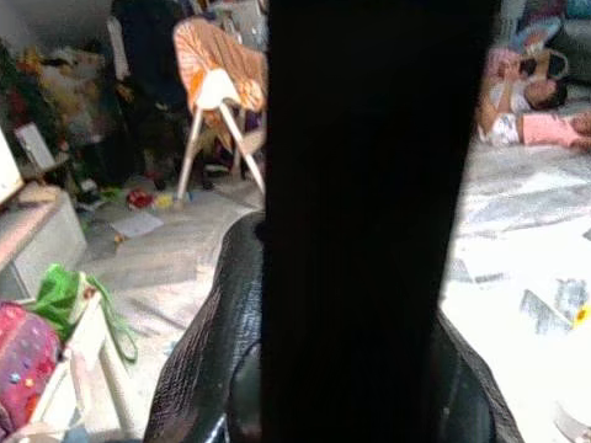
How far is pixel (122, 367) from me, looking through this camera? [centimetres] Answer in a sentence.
Relative to the camera, pixel (122, 367) sits at a depth of 111 cm.

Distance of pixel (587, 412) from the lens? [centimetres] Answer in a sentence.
The camera is separated from pixel (587, 412) by 97 cm.

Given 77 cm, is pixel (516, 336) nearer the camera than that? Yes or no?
no

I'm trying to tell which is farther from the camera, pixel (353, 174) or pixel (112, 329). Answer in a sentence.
Of pixel (353, 174) and pixel (112, 329), the more remote from the camera is pixel (112, 329).

